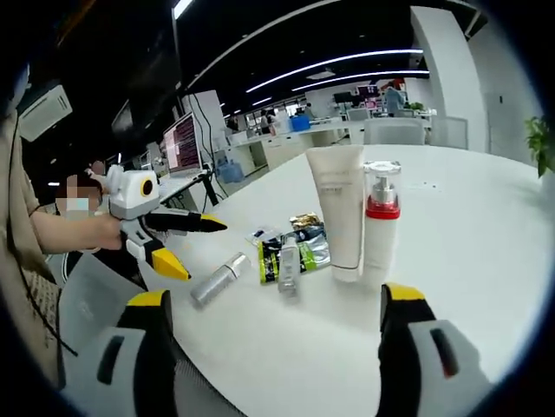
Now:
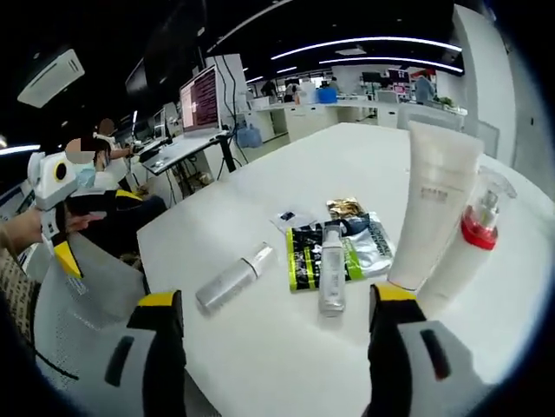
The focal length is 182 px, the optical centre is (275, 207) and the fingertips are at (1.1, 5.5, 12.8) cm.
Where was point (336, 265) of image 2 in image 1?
[290, 259]
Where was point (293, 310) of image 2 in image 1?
[263, 297]
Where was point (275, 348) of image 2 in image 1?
[251, 325]
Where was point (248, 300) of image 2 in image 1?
[230, 294]
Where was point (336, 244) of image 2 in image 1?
[291, 245]
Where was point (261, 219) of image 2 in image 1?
[238, 238]
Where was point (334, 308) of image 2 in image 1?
[288, 287]
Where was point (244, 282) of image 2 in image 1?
[226, 281]
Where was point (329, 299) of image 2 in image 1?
[284, 281]
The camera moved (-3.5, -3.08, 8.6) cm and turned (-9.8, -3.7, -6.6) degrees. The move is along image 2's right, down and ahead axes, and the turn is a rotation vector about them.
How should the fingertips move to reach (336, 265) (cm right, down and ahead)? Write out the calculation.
Same point in image 1: (290, 259)
Lens distortion: too large to triangulate
Depth by eye ≈ 19.2 cm
Right of the camera ≈ 7.0 cm
Down from the camera ≈ 6.5 cm
From the fingertips = (right, down, depth) - fingertips = (7.0, 6.5, 19.2) - (1.1, 5.5, 12.8) = (5.9, 1.0, 6.4) cm
If I closed now, would that point be between the fingertips? no
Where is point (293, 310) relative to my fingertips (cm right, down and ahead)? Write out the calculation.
Same point in image 1: (263, 297)
Lens distortion: too large to triangulate
Depth by eye ≈ 18.8 cm
Right of the camera ≈ 2.1 cm
Down from the camera ≈ 12.0 cm
From the fingertips = (right, down, depth) - fingertips = (2.1, 12.0, 18.8) - (1.1, 5.5, 12.8) = (1.0, 6.5, 6.0) cm
If I closed now, would that point be between the fingertips? no
